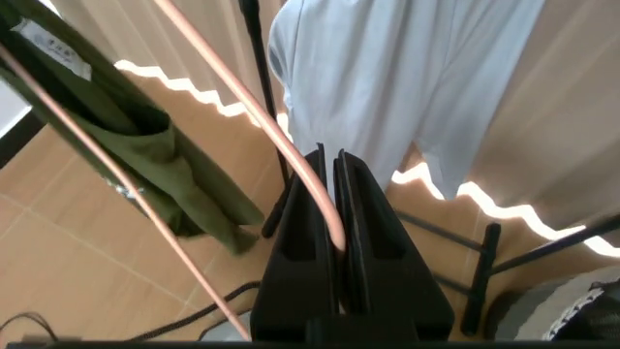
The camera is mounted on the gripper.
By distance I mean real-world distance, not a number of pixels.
1. Give an estimate of the distance between the spot at pixel <563, 25> and the spot at pixel <75, 334>. Reply in plain English.
approx 1584 millimetres
2. Say whether the spot at pixel <37, 304> is located less than 2000 millimetres from the camera that shot this. (Y/N)
Y
3. Give me the range from the camera to the spot at pixel <216, 103>. Reply in plain English.
Roughly 1409 millimetres.
